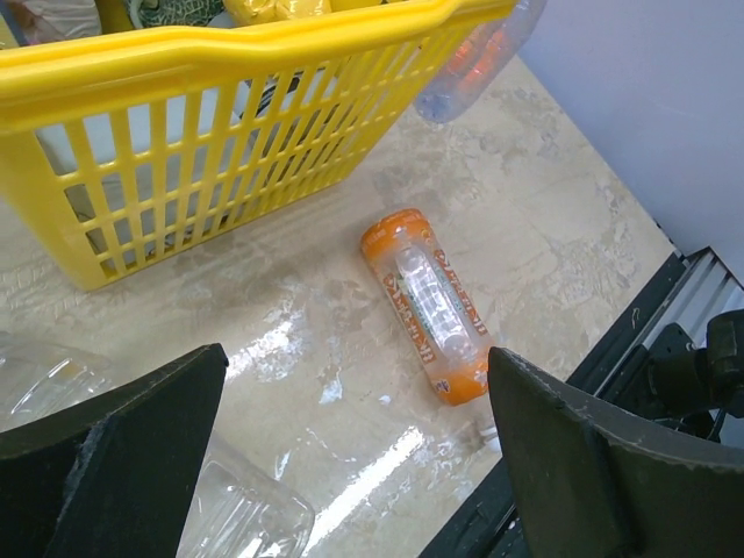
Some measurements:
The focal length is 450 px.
<question>Horizontally in the photo, is the path from the small juice bottle to the yellow basket at <151, 140> to the right or to the left? Return JSON.</question>
<answer>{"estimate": "left"}</answer>
<question>In the image, is the small juice bottle down or up with respect to the yellow basket at <151, 140>? Return JSON.</question>
<answer>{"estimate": "down"}</answer>
<question>does moving the small juice bottle to the yellow basket at <151, 140> mean bringing it closer to the camera or farther from the camera? Return JSON.</question>
<answer>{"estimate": "closer"}</answer>
